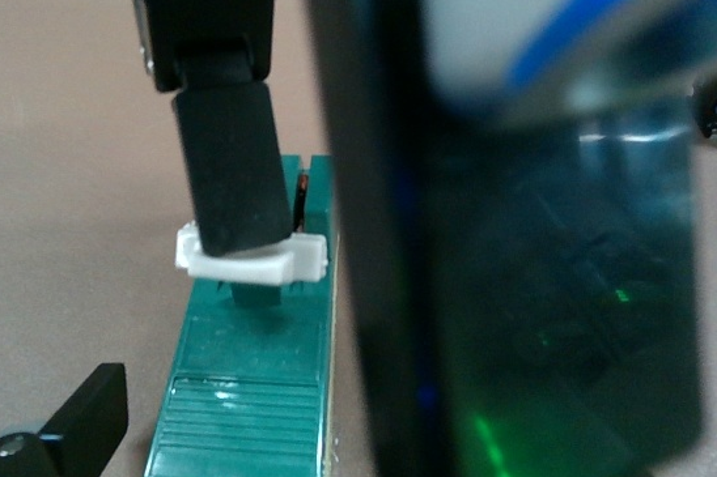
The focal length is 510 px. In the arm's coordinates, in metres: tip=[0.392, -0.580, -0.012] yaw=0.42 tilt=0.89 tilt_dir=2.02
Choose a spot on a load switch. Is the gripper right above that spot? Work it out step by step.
Load switch: pixel (247, 395)
Where the gripper would land: (270, 395)
Offset right in the picture: about -0.002 m
Offset up in the picture: about -0.017 m
Picture right, in the arm's axes = (cos(yaw), sin(yaw)) = (cos(0.42), sin(0.42)) = (0.913, 0.408)
Picture up, in the arm's axes = (-sin(yaw), cos(yaw)) = (-0.408, 0.913)
Move = offset right * picture right + offset up * picture up = -0.002 * (0.913, 0.408) + (-0.017) * (-0.408, 0.913) = (0.005, -0.016) m
New position = tip + move = (0.392, -0.580) + (0.005, -0.016) = (0.397, -0.596) m
Distance to move = sqrt(0.005^2 + (-0.016)^2) = 0.017 m
Lined up (within 0.02 m)? 0.017 < 0.02, so yes
